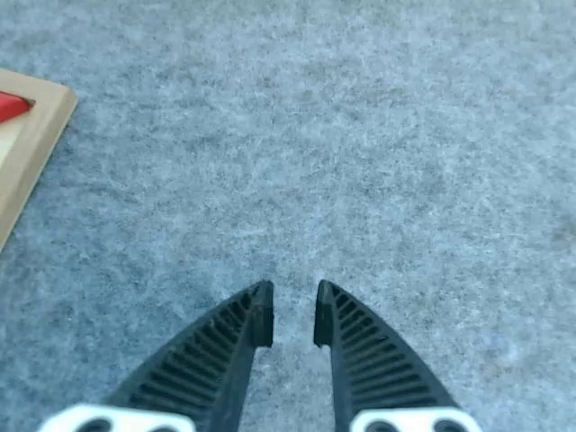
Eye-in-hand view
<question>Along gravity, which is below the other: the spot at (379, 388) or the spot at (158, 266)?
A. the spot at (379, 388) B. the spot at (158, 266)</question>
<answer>B</answer>
